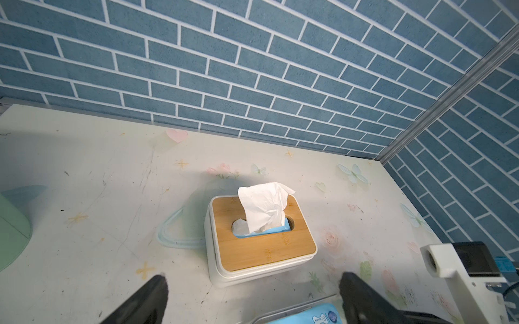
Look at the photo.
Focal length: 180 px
[request] What forward advance puts the fingertips level with the white tissue box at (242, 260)? Roughly is fine.
[reply] Around 12 cm to go.
[request] What forward advance puts the fingertips level with the white tissue sheet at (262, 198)? Roughly is fine.
[reply] Around 15 cm to go.
[request] Measure the sideways offset of the white tissue sheet from the jaws. Roughly is fine.
[reply] Estimate: 1 cm to the right.
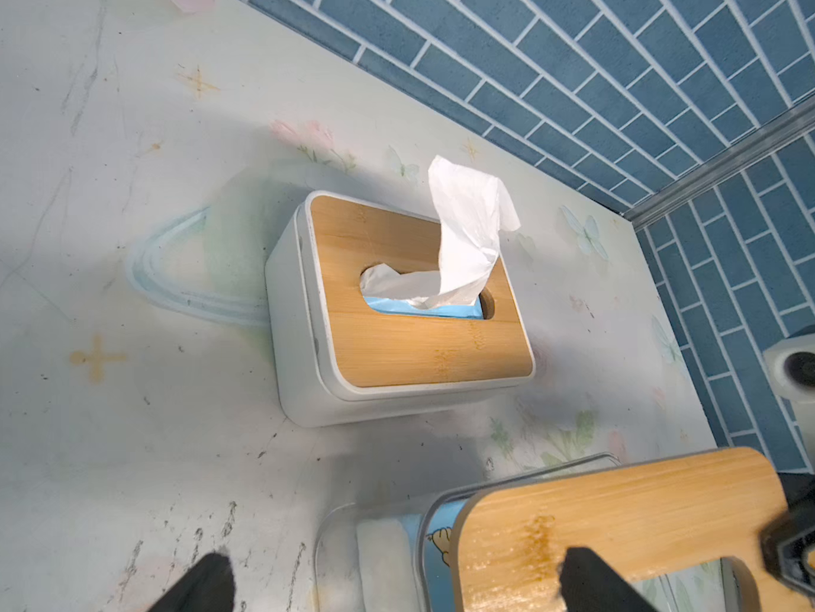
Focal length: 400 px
[request] What forward advance puts the fingertips level with the white tissue box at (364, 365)? Roughly is fine.
[reply] Around 12 cm to go.
[request] What forward advance puts the fingertips level with the white tissue sheet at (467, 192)? Roughly is fine.
[reply] Around 15 cm to go.
[request] Measure the sideways offset of the white tissue box from the jaws. Roughly is fine.
[reply] Estimate: 2 cm to the left.
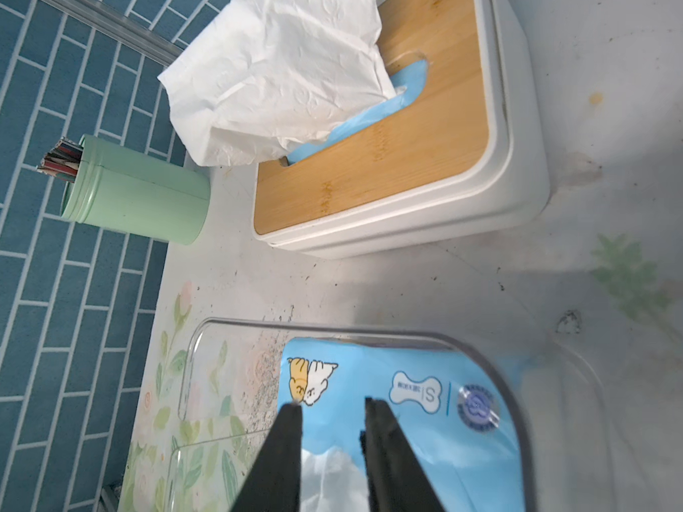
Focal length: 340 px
[request] What forward advance puts the fingertips level with the tall tissue sheet at (281, 70)? Roughly is fine.
[reply] Around 12 cm to go.
[request] What forward advance puts the fingertips level with the lid at (432, 141)? Roughly is fine.
[reply] Around 9 cm to go.
[request] Measure the sideways offset of the blue tissue paper pack at (442, 395) from the jaws. Roughly is fine.
[reply] Estimate: 4 cm to the right.
